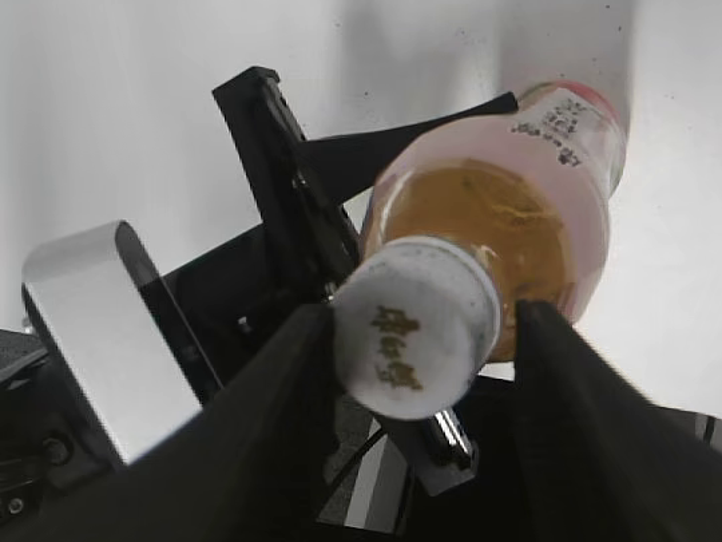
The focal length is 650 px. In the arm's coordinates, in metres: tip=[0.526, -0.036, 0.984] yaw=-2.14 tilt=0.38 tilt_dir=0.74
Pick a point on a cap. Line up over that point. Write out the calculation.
Cap: pixel (416, 344)
Where the gripper would land: (424, 353)
Gap right in the image ≈ 0.004 m
Gap up in the image ≈ 0.009 m
Image right, in the arm's axes = (cos(yaw), sin(yaw)) = (cos(-2.14), sin(-2.14)) = (-0.539, -0.842)
Image up, in the arm's axes = (-sin(yaw), cos(yaw)) = (0.842, -0.539)
Move = gap right × image right + gap up × image up = 0.004 × (-0.539, -0.842) + 0.009 × (0.842, -0.539) = (0.005, -0.008) m
Target = tip + move = (0.526, -0.036) + (0.005, -0.008) = (0.531, -0.044) m
Length of the move = √(0.005² + (-0.008)²) = 0.009 m
Lined up already (within 0.02 m)? 0.009 < 0.02, so yes
